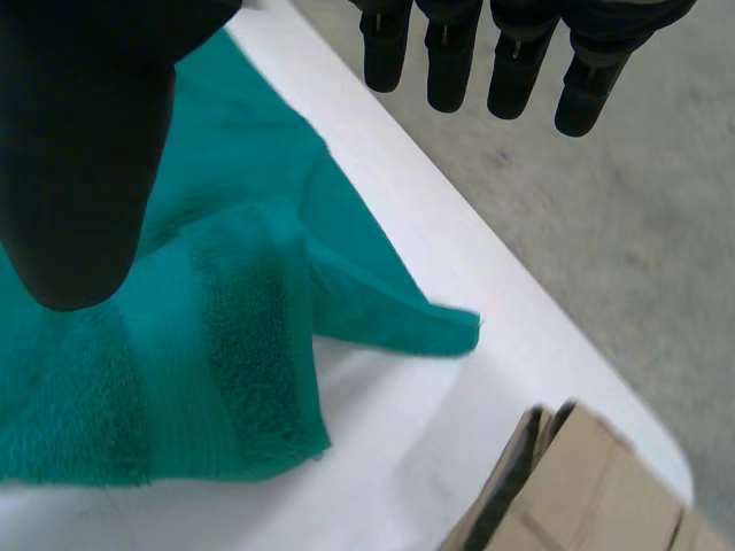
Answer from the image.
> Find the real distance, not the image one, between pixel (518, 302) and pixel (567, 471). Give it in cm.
27.1
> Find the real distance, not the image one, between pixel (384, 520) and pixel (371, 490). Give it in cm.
1.7
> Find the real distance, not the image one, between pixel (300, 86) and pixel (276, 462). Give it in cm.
43.6
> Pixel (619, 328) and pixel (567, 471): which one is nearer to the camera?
pixel (567, 471)
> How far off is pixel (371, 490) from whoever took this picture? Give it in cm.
25.7
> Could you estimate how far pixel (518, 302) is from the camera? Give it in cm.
52.4
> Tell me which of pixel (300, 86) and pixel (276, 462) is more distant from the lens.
pixel (300, 86)
